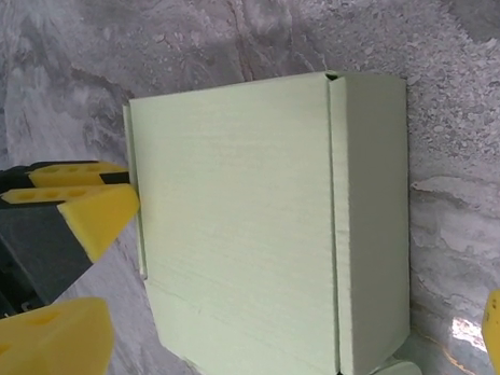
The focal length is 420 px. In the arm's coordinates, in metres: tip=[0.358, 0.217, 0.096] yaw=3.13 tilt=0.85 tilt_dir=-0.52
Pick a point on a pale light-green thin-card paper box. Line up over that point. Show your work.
Pale light-green thin-card paper box: pixel (271, 182)
Spot straight below the gripper: (455, 238)
Error right in the image ≈ -0.049 m
Error up in the image ≈ 0.020 m
Image right, in the arm's axes = (cos(yaw), sin(yaw)) = (cos(3.13), sin(3.13)) = (-1.000, 0.012)
Image up, in the arm's axes = (-sin(yaw), cos(yaw)) = (-0.012, -1.000)
Move = error right * image right + error up * image up = -0.049 * (-1.000, 0.012) + 0.020 * (-0.012, -1.000) = (0.049, -0.021) m
Goal = tip + move = (0.358, 0.217) + (0.049, -0.021) = (0.407, 0.196) m
Length of the move = sqrt(0.049^2 + (-0.021)^2) = 0.053 m
Lined up before the move (within 0.02 m)? 0.053 >= 0.02, so no
